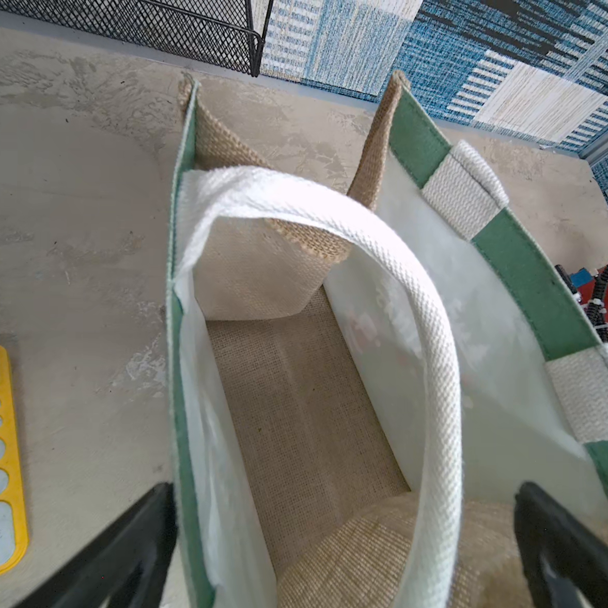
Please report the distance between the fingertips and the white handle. 9.1 centimetres
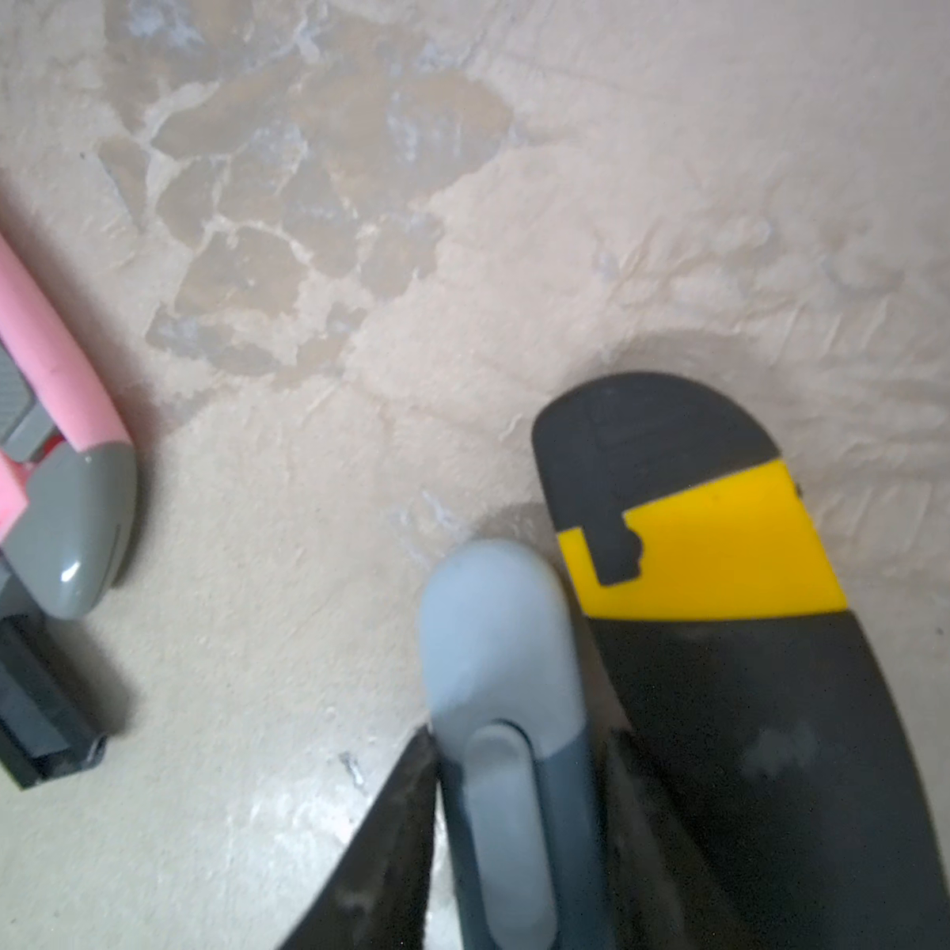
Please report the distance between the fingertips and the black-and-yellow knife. 4.3 centimetres
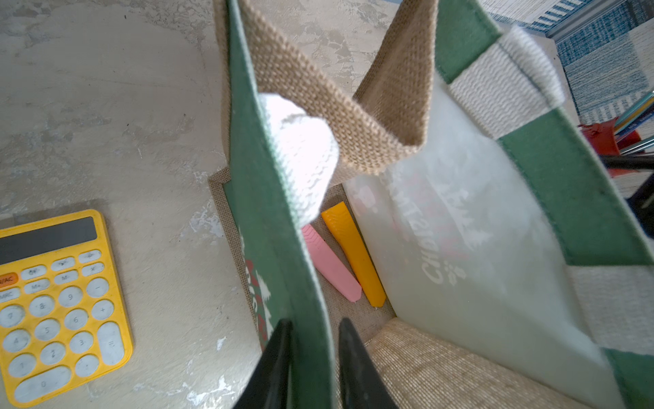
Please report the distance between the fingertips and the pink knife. 19.2 centimetres
